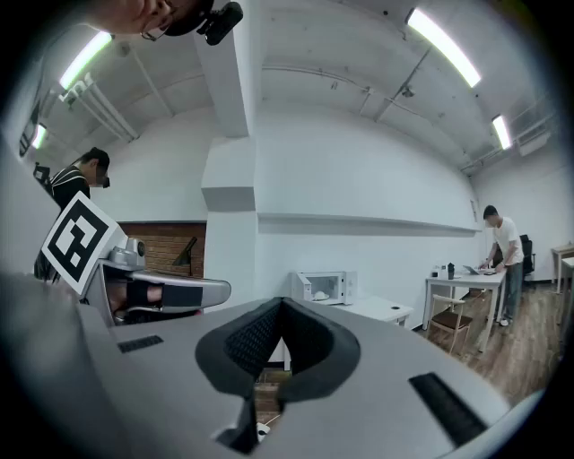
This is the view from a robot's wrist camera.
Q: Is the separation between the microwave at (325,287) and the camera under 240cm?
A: Yes.
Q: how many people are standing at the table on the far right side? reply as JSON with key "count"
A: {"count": 1}
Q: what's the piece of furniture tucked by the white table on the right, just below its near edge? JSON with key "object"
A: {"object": "chair"}
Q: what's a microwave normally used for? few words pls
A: heating up food
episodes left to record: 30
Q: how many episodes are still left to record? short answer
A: 30 episodes
